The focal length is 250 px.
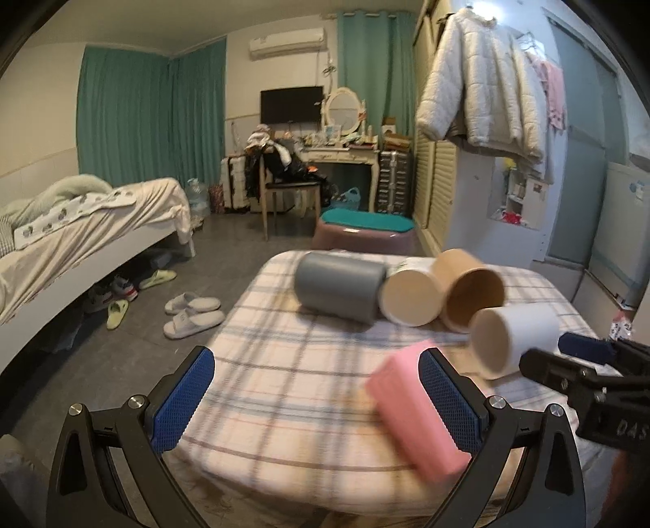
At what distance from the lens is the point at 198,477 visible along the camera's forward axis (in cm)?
13.4

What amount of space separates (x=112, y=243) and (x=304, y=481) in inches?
53.91

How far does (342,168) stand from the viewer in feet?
7.79

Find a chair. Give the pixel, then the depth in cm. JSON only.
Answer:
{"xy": [292, 184], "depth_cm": 171.1}

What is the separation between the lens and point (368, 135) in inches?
88.61

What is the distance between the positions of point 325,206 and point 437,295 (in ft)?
5.42

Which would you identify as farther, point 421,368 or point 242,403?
point 242,403

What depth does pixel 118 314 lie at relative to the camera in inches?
40.63

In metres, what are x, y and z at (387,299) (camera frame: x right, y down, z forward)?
(0.083, 0.025, 0.280)

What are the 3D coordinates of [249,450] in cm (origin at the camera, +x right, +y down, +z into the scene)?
(-5.1, 13.1, 15.3)

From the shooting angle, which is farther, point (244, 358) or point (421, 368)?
point (244, 358)

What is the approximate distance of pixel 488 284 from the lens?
256mm

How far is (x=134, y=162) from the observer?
2.30 metres

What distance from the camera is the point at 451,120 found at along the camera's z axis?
2.470 feet

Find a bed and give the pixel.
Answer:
[81, 228]

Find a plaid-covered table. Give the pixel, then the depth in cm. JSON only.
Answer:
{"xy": [284, 406], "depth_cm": 19.1}

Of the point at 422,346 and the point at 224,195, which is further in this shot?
the point at 224,195

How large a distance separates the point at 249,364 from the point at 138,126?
3.57m

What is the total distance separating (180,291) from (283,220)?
1.35m

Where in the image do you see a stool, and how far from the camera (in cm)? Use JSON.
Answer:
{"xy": [365, 232], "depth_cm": 73.9}

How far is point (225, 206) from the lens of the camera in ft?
8.97
